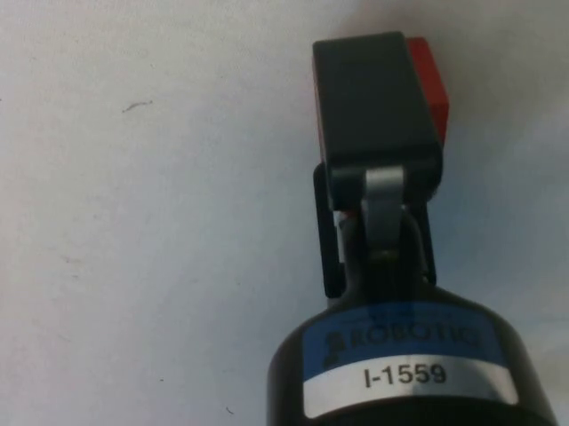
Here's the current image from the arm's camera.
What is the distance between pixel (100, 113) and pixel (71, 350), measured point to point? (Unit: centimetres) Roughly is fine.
23 cm

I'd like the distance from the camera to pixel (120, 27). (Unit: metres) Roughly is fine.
0.23 m

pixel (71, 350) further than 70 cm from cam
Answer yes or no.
no

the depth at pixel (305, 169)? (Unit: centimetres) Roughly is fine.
29 cm

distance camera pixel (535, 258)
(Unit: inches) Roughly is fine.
13 in

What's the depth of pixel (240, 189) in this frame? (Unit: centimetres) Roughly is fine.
30 cm

